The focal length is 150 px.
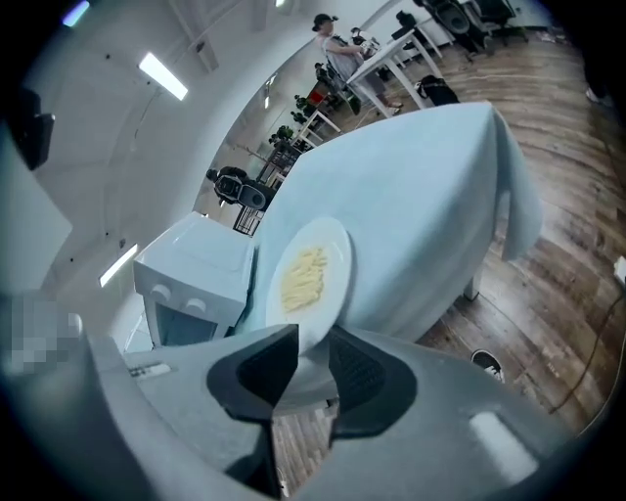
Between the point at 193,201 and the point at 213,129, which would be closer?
the point at 213,129

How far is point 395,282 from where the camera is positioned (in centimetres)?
8.5

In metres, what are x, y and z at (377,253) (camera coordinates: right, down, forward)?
(0.044, 0.001, 0.100)

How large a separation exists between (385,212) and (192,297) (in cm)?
33.5

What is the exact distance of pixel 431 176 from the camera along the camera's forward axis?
0.081m

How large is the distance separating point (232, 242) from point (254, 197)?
202.8cm

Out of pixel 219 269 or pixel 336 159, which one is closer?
pixel 336 159

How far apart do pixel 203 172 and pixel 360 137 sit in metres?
3.956

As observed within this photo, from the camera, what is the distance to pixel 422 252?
77 mm

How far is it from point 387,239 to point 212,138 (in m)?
4.111

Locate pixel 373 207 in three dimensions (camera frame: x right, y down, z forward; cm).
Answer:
(5.1, -3.9, 12.1)

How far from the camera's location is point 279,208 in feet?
1.609

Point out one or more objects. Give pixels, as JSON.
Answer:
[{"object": "plate", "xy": [311, 275]}]

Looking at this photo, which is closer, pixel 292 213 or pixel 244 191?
pixel 292 213

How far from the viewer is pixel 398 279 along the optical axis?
0.275 ft

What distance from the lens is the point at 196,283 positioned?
0.751ft

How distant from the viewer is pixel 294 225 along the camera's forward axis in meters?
0.275

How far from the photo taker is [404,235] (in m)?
0.086
